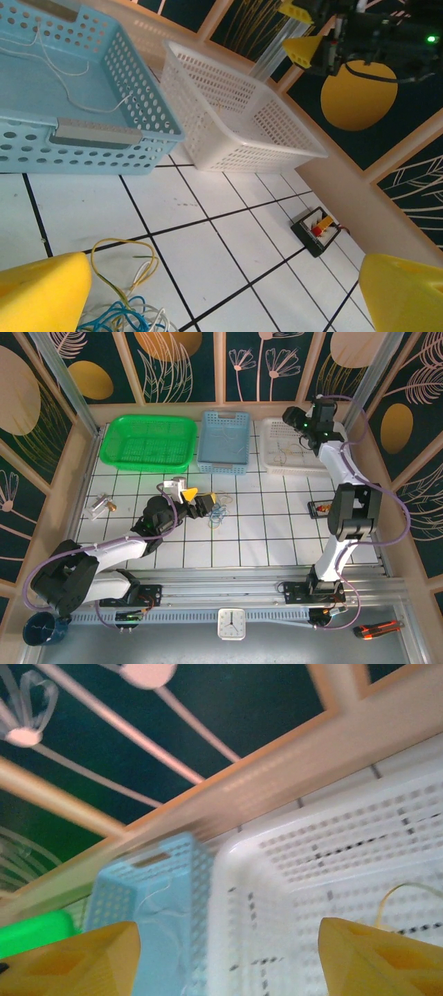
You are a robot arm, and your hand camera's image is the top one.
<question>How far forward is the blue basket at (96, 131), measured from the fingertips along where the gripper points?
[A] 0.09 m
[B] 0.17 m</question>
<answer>[B] 0.17 m</answer>
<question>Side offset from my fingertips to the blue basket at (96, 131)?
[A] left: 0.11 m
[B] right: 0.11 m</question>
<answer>[A] left: 0.11 m</answer>
